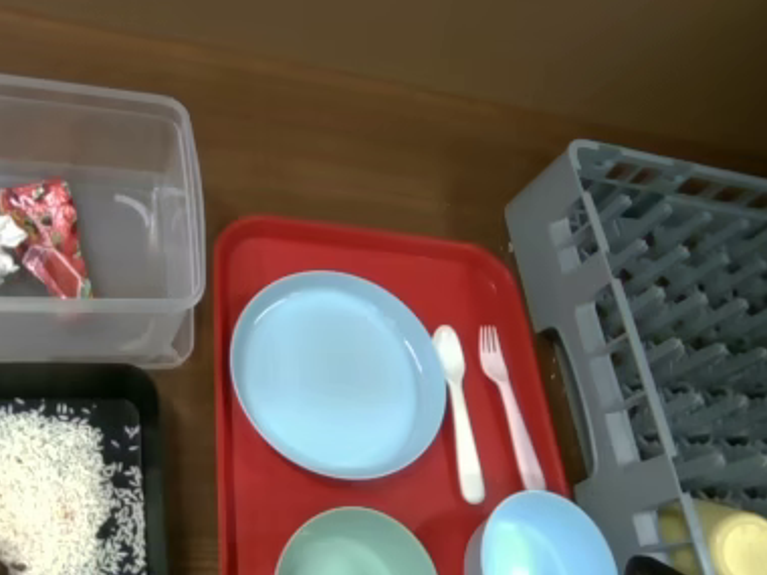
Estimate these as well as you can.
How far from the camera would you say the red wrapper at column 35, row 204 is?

The red wrapper at column 35, row 204 appears at a camera distance of 51.7 cm.

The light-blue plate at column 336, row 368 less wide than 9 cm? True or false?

false

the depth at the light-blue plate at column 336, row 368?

Relative to the camera, the light-blue plate at column 336, row 368 sits at a depth of 54.7 cm.

